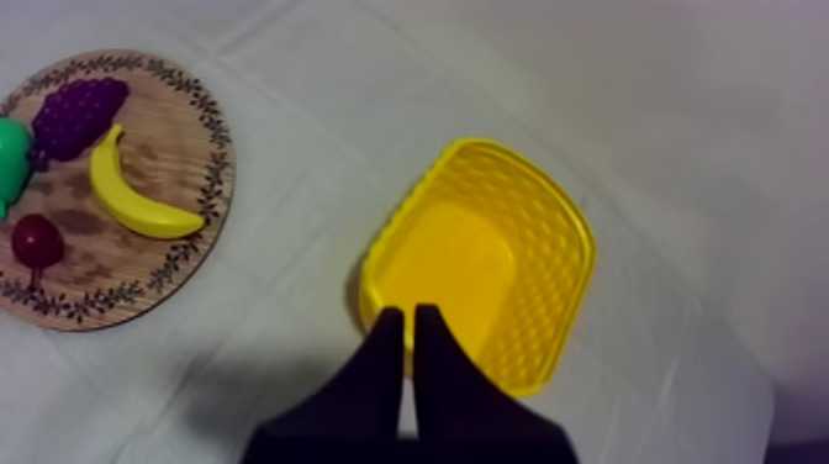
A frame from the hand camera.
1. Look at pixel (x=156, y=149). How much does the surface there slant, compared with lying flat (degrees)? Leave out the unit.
3
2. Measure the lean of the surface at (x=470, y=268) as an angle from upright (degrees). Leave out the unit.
89
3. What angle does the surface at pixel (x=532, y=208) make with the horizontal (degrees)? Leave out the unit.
83
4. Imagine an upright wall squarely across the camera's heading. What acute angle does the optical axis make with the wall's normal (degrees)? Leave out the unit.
60
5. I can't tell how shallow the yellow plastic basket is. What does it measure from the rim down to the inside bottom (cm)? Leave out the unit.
10.3
